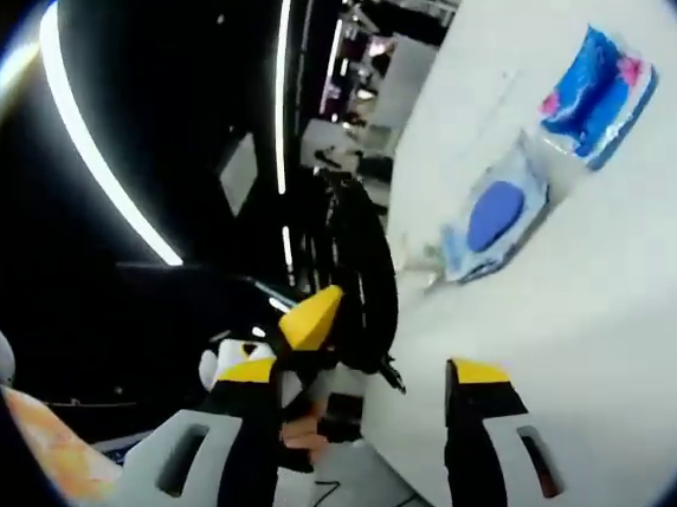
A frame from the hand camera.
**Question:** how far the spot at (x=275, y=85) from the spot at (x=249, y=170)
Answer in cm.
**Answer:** 153 cm.

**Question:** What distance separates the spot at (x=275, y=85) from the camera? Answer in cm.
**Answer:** 329 cm.

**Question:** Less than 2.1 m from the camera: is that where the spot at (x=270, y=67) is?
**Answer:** No.

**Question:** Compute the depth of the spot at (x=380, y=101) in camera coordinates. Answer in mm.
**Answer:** 1011 mm.

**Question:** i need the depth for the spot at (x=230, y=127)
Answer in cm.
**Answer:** 287 cm.

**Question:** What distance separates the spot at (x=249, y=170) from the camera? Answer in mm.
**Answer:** 3303 mm.

